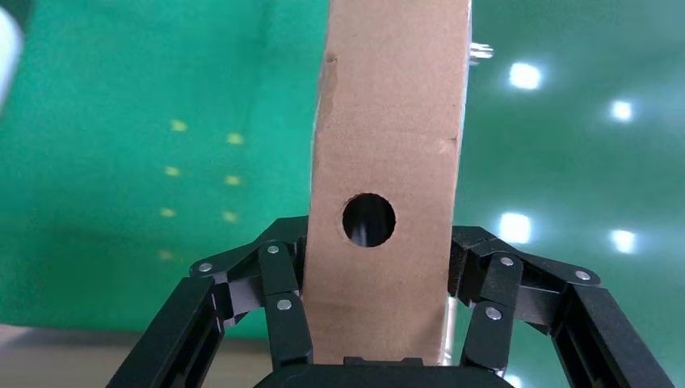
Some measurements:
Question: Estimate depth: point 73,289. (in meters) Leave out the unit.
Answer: 0.40

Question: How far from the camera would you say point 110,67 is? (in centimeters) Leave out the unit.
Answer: 43

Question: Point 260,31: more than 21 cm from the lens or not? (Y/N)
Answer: Y

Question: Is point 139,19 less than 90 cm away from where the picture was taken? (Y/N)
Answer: Y

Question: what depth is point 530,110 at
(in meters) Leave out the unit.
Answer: 0.60

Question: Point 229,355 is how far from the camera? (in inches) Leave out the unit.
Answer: 17

